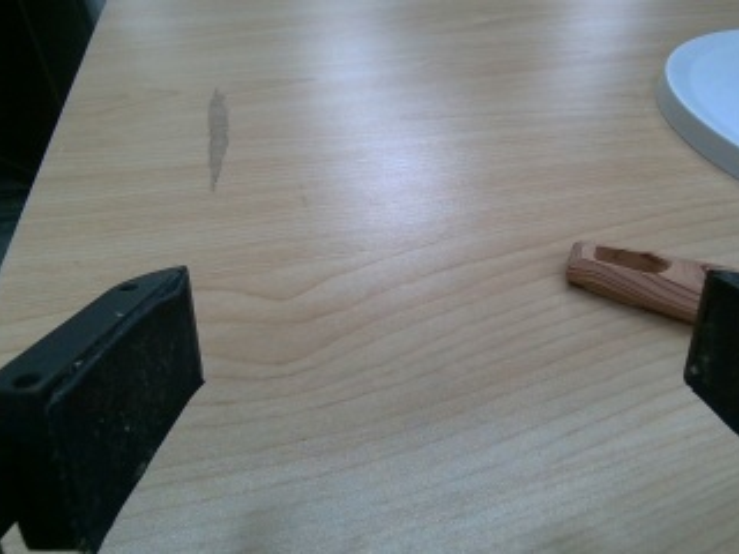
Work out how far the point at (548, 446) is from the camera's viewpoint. 12.6 centimetres
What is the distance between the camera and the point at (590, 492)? 11.8 centimetres
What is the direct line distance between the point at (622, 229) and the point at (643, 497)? 10.4 centimetres
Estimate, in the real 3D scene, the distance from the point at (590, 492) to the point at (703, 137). 18.4 centimetres
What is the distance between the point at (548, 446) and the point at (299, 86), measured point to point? 22.0 centimetres
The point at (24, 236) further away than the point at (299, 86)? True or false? false
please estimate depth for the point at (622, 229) 18.6 centimetres
